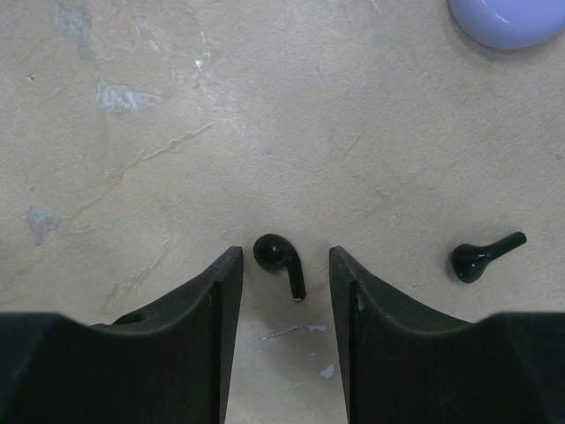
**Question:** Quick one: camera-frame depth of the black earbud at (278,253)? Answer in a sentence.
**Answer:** The z-distance from the camera to the black earbud at (278,253) is 0.15 m.

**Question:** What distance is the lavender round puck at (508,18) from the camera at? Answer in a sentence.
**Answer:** The z-distance from the camera to the lavender round puck at (508,18) is 0.12 m.

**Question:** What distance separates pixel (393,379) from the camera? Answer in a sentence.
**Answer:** From the look of it, pixel (393,379) is 0.06 m from the camera.

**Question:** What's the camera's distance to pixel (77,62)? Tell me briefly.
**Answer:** The picture puts pixel (77,62) at a depth of 0.15 m.

